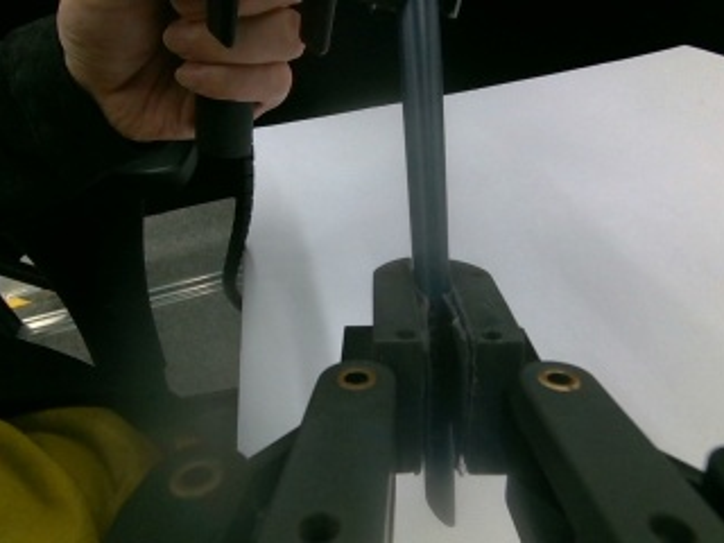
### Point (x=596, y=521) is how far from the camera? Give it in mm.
Looks like 46 mm.

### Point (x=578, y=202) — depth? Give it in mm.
About 336 mm.

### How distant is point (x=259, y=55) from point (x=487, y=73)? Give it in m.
0.741 m or so.

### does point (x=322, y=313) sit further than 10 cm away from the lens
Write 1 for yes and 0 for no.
1

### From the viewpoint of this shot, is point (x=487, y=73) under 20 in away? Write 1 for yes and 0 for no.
0

